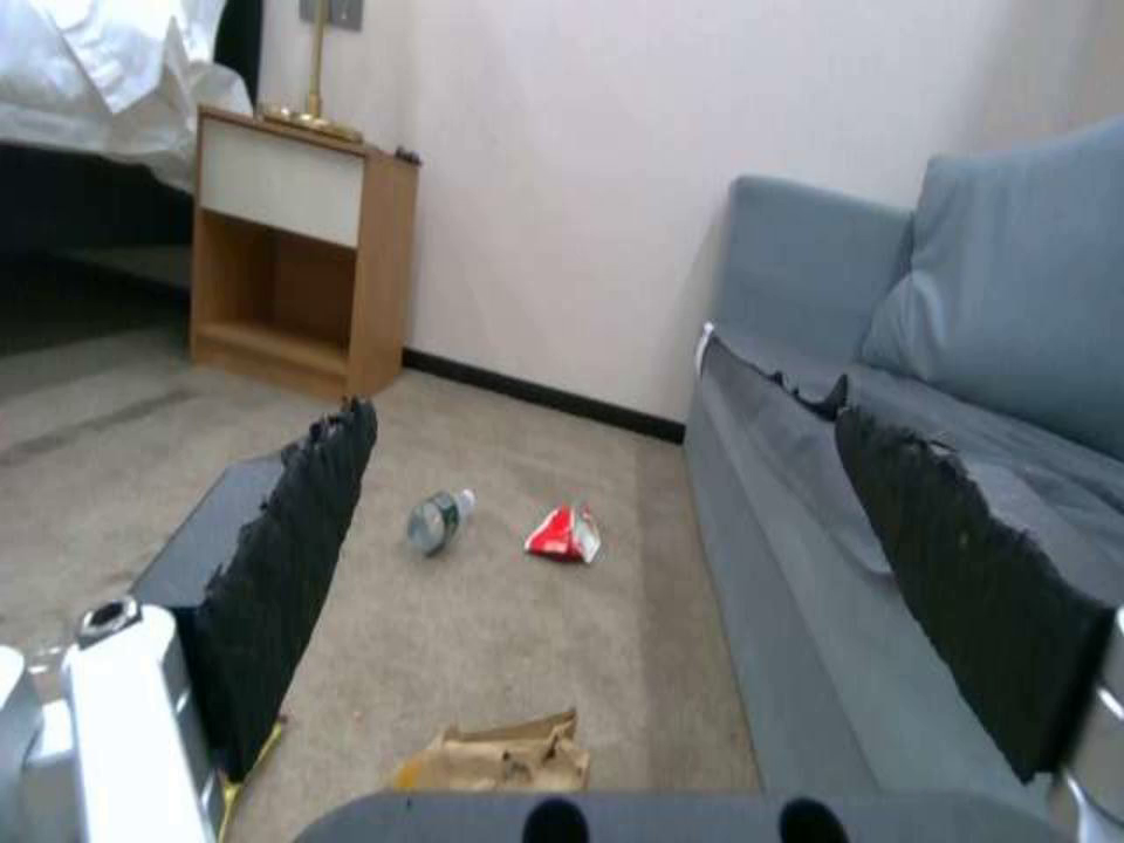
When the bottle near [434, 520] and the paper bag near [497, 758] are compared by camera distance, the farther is the bottle.
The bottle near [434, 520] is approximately 6.7 cm in width.
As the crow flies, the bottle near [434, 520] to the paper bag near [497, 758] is 38.8 cm.
